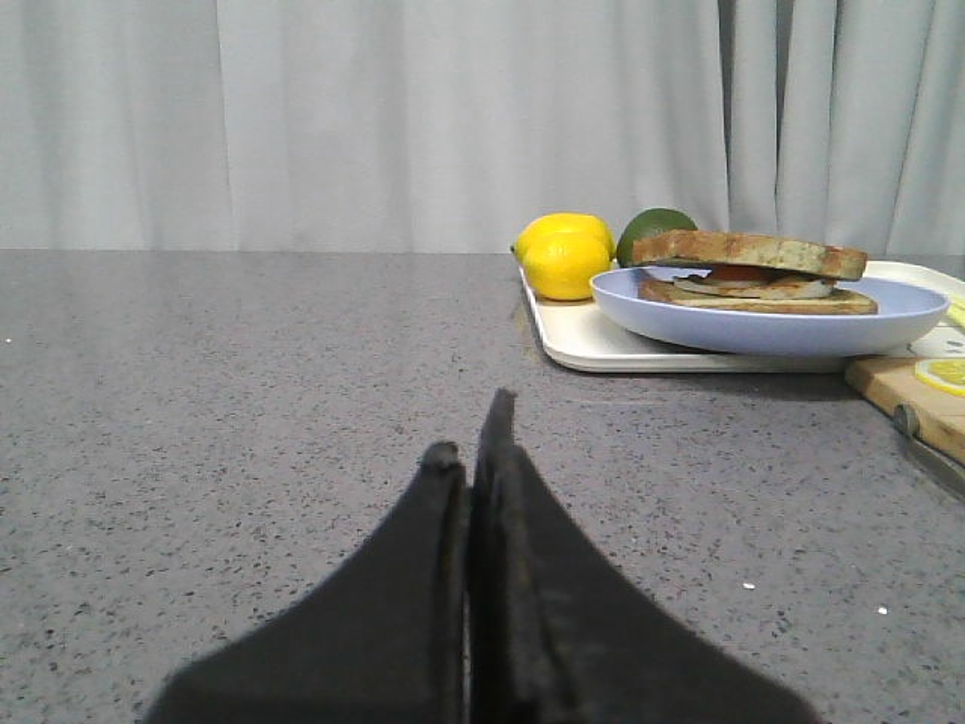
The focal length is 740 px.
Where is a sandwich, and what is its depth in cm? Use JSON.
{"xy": [756, 272], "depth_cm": 49.7}
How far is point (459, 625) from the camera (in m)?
0.085
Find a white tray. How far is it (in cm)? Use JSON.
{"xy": [578, 338], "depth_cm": 51.8}
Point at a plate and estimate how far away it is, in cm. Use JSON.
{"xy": [909, 323], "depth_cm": 41.0}
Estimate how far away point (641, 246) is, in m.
0.552
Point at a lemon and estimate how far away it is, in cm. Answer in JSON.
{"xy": [561, 263], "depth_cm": 57.9}
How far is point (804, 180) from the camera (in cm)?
78.1
